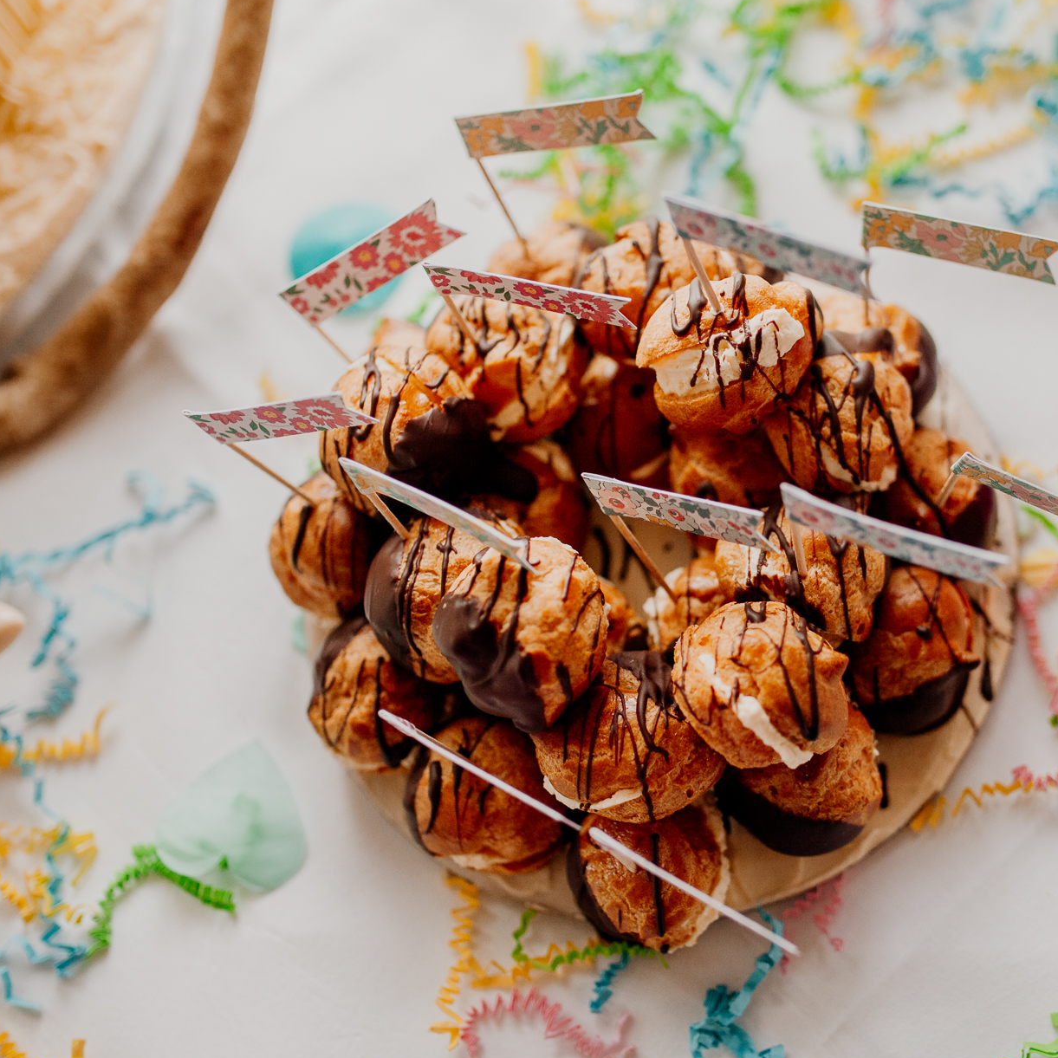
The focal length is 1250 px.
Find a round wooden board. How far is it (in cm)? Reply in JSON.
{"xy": [895, 753], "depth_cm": 39.4}
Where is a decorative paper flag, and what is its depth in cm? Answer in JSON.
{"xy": [892, 539], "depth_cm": 30.8}
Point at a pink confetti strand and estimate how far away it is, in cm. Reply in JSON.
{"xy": [553, 1029], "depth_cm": 38.8}
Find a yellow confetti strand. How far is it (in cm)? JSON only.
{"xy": [993, 789], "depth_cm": 40.3}
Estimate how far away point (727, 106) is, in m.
0.51
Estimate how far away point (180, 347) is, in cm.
49.2
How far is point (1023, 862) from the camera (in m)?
0.40
